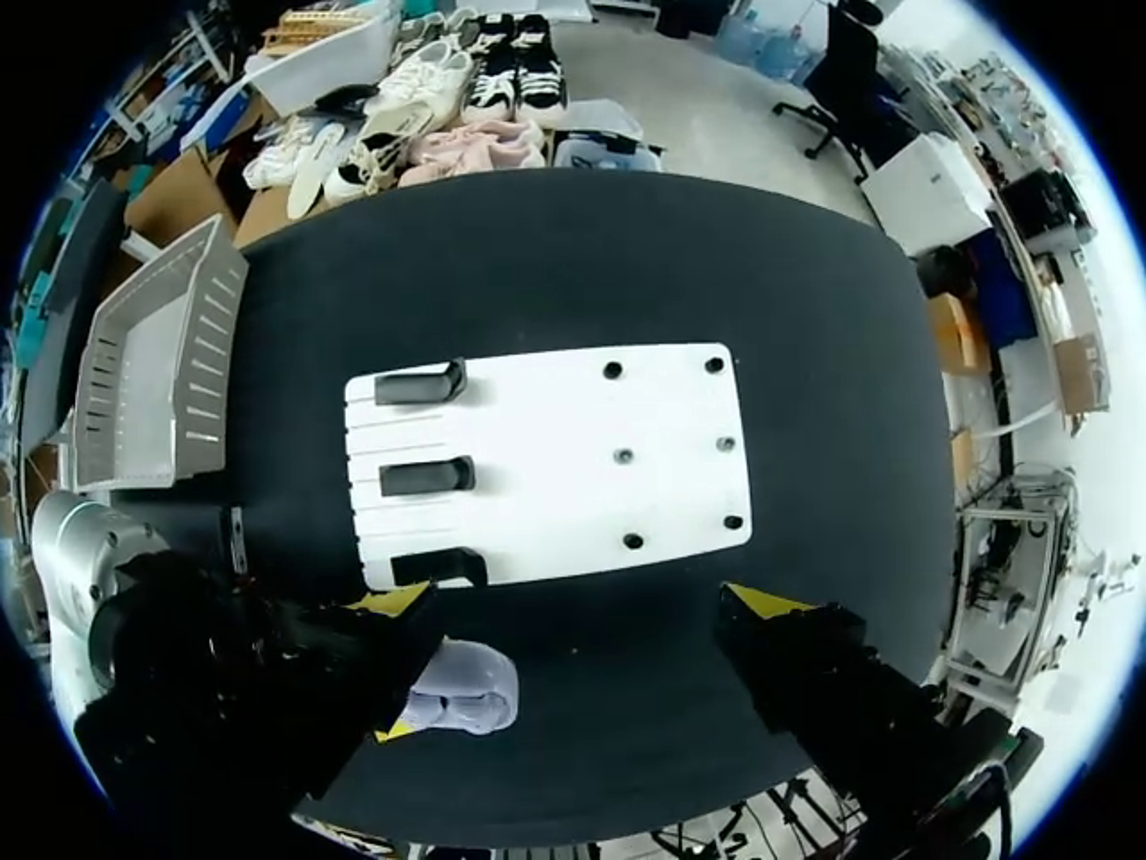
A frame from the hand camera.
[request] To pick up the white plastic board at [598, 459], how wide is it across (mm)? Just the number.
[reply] 160
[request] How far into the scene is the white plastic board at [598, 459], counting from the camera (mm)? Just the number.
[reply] 262
